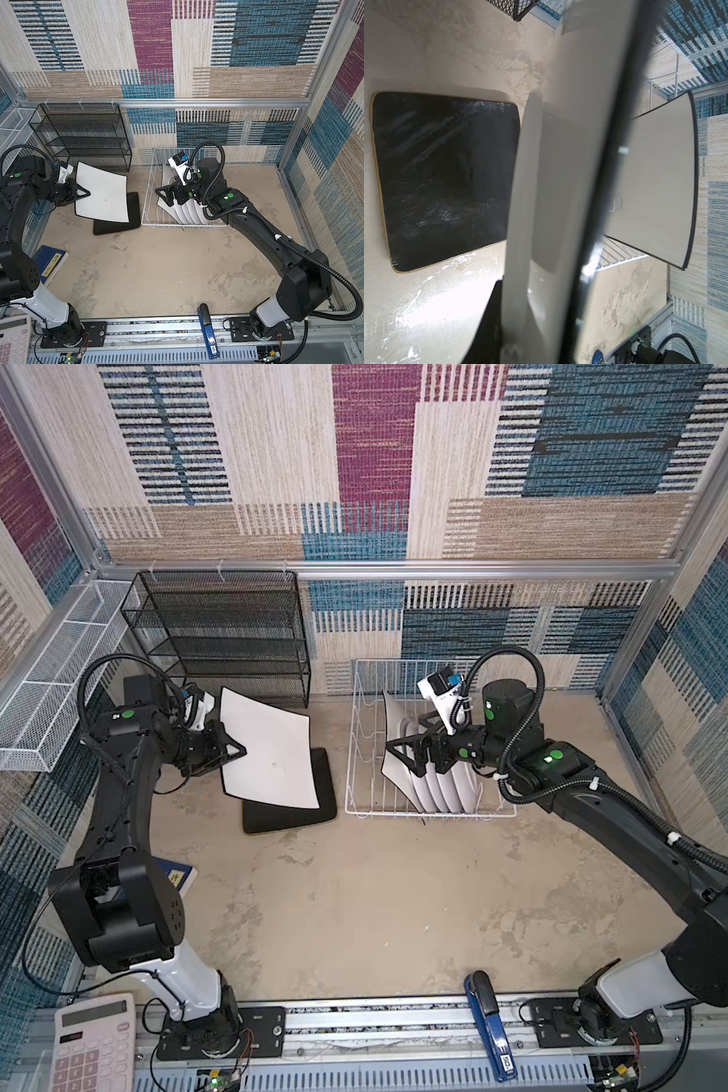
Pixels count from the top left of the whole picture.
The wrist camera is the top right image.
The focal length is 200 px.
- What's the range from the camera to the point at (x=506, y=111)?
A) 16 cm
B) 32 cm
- B) 32 cm
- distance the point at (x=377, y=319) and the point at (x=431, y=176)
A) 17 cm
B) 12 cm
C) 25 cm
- A) 17 cm
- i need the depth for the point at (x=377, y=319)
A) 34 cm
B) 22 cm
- B) 22 cm
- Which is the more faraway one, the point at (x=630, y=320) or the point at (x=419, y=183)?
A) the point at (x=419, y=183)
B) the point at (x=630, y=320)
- B) the point at (x=630, y=320)
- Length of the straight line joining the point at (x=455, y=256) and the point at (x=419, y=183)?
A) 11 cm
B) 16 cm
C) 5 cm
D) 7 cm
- A) 11 cm
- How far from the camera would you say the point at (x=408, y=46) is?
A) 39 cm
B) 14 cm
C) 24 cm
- C) 24 cm
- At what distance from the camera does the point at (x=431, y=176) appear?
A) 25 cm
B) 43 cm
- A) 25 cm
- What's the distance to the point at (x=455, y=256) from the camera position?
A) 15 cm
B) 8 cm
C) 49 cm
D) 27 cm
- D) 27 cm
